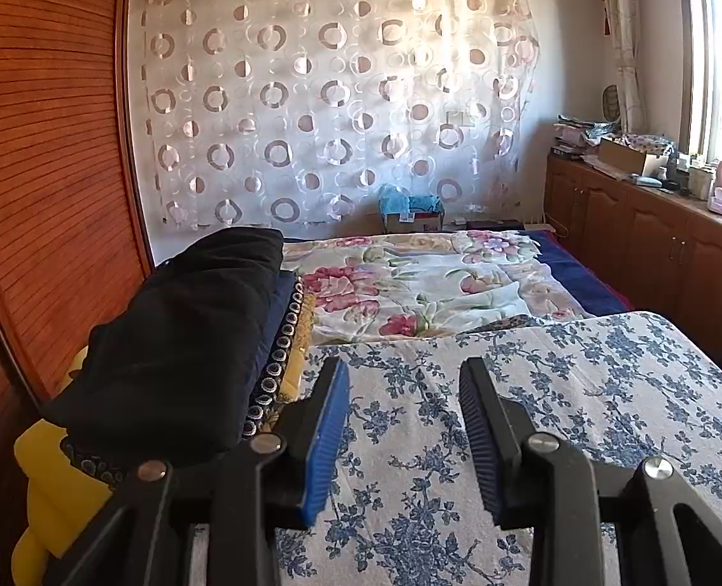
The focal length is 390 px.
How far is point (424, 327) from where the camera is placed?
3.156ft

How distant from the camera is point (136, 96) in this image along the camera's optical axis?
170.5 cm

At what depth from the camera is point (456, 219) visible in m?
2.115

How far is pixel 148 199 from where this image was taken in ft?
6.518

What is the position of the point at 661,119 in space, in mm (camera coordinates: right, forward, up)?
(1560, 1459, 903)

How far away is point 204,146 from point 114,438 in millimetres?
1992

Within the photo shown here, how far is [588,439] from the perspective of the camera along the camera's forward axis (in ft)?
1.030

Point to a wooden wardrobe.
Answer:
(39, 132)

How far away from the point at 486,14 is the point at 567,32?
553mm

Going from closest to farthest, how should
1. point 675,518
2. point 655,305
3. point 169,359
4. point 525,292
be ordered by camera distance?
point 675,518 → point 169,359 → point 525,292 → point 655,305

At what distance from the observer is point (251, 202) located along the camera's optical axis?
2060mm

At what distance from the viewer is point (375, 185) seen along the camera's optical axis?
2084mm

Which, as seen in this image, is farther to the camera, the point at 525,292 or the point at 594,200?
the point at 594,200

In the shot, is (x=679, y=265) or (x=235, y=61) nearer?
(x=679, y=265)

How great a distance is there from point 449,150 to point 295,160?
0.841m

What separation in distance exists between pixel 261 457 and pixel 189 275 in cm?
34.1

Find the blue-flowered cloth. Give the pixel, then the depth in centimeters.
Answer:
(568,419), 34.1 centimeters

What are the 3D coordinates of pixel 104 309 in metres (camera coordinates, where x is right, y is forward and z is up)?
(-0.718, 0.920, -0.056)

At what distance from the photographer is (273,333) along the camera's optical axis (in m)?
0.387
